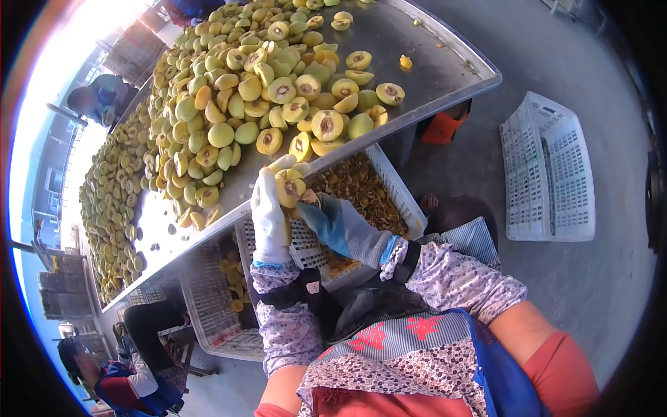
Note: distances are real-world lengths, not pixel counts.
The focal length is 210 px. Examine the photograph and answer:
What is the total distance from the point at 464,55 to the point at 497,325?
1.849ft

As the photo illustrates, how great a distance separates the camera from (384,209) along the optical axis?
2.356 ft

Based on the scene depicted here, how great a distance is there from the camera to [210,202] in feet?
1.46

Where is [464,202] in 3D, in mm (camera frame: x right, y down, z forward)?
(212, 4, 311)

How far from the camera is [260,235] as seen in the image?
0.973 feet

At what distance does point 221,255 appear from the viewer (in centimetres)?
83.0

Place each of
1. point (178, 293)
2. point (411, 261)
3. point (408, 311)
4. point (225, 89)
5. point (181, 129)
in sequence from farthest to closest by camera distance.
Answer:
1. point (178, 293)
2. point (181, 129)
3. point (225, 89)
4. point (408, 311)
5. point (411, 261)

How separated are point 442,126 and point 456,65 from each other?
0.24 metres

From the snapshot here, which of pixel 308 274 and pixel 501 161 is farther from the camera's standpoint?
pixel 501 161

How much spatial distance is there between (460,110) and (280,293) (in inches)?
27.18

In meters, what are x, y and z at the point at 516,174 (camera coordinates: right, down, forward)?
(0.650, -0.095, 0.568)

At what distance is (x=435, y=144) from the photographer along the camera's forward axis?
72.7 centimetres

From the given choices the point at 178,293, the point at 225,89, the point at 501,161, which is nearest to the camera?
the point at 225,89

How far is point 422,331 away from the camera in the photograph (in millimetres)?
208

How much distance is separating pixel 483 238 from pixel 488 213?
62 mm

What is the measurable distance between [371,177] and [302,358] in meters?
0.57

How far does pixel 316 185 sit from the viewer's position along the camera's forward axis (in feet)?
2.28

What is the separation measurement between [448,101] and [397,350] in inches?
16.23

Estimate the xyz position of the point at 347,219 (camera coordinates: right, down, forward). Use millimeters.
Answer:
(15, 26, 299)

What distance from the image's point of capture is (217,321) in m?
0.67

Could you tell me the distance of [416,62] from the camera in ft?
1.37

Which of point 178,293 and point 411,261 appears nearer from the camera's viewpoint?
point 411,261

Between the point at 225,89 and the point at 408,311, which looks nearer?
the point at 408,311
